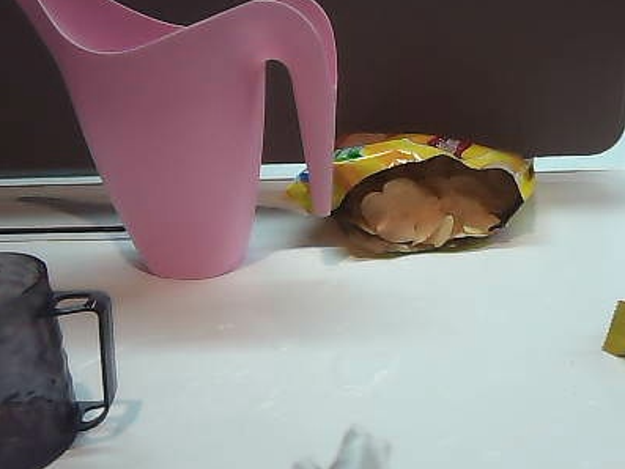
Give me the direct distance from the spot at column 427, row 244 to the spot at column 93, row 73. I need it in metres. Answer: Approximately 0.29m.
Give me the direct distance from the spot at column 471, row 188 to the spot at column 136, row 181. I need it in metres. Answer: Approximately 0.27m.
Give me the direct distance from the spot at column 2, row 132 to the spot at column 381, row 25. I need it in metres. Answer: Approximately 0.43m.
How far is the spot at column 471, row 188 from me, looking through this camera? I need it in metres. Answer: Approximately 0.61m.
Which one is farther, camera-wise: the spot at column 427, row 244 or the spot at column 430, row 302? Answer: The spot at column 427, row 244.
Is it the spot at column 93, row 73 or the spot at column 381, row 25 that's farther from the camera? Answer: The spot at column 381, row 25.
